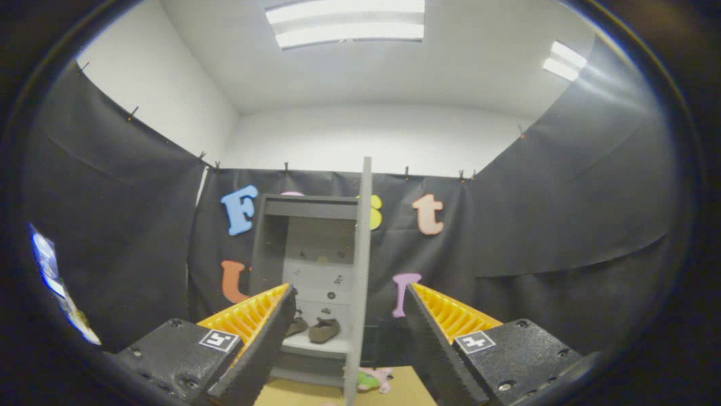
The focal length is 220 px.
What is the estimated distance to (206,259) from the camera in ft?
3.472

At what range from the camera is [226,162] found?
73.65 inches

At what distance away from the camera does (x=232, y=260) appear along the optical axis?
1.077 m

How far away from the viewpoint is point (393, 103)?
2.050m

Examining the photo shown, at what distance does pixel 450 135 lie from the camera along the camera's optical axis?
1867 mm

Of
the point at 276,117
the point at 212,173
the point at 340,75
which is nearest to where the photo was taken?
the point at 212,173

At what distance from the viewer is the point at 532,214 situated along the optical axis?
2.376ft

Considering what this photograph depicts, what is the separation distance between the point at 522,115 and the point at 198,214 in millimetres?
3320

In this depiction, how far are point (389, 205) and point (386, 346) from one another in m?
0.897

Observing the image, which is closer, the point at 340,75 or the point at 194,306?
the point at 194,306

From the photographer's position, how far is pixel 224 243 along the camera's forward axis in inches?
44.02

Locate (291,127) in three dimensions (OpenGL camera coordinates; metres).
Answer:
(-0.670, 0.852, -1.993)

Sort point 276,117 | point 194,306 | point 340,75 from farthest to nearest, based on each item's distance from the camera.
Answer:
point 276,117, point 340,75, point 194,306

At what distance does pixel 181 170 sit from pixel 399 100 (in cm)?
202.4

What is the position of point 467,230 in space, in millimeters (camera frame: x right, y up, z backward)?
(628, -179, -1186)

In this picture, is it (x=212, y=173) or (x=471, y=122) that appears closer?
(x=212, y=173)

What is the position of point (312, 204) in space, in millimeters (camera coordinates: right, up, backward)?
(-161, -5, -744)

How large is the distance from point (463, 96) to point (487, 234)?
65.84 inches

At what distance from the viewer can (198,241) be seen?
42.66 inches

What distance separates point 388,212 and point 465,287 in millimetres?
655

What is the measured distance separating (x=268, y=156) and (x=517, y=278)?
2.097m

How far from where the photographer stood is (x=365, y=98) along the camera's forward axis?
1.997 m
